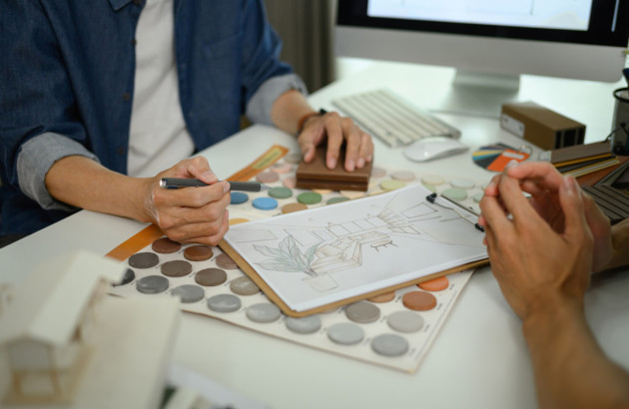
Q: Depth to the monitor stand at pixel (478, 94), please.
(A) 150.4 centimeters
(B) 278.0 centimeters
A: A
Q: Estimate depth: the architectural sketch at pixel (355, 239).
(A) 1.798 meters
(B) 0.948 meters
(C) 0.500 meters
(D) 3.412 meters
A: B
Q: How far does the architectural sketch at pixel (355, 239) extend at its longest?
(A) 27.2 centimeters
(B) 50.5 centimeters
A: A
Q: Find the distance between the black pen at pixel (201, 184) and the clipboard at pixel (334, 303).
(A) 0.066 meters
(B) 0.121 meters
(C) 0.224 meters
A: C
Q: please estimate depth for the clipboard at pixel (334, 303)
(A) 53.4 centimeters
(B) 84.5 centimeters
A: B
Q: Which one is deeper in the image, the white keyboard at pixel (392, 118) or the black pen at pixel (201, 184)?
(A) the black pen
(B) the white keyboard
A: B
